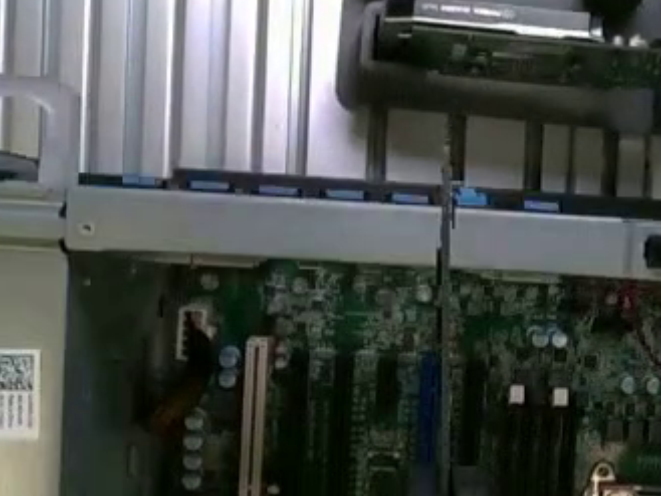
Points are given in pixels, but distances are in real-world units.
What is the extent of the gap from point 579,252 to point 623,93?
192mm

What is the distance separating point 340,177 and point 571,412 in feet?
0.523

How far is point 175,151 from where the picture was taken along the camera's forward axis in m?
0.388

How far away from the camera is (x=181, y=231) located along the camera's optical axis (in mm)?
220

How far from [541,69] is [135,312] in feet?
0.666

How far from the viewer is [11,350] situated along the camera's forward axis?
0.226 meters

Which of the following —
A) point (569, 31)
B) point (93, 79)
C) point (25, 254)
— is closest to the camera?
point (25, 254)

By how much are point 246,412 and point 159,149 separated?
0.133 metres

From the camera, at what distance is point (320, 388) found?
0.375 metres

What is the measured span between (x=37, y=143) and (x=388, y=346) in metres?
0.193

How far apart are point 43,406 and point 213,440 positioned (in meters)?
0.156

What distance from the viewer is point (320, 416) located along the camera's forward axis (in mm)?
375

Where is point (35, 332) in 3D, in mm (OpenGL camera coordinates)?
(-83, -24, -226)

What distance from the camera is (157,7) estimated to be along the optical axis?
15.30 inches

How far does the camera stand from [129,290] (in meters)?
0.300

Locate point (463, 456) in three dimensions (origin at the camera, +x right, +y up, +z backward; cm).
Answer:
(6.4, -10.0, -37.4)

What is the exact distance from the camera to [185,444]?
0.370m

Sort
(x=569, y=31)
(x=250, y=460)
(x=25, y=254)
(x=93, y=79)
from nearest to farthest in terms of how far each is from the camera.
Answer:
(x=25, y=254)
(x=569, y=31)
(x=250, y=460)
(x=93, y=79)

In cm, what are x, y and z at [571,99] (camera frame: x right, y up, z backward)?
(11.9, 7.3, -38.4)

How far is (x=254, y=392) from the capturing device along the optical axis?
36.4 cm

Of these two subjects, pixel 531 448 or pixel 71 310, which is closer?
pixel 71 310

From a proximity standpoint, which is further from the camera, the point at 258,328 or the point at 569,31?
the point at 258,328
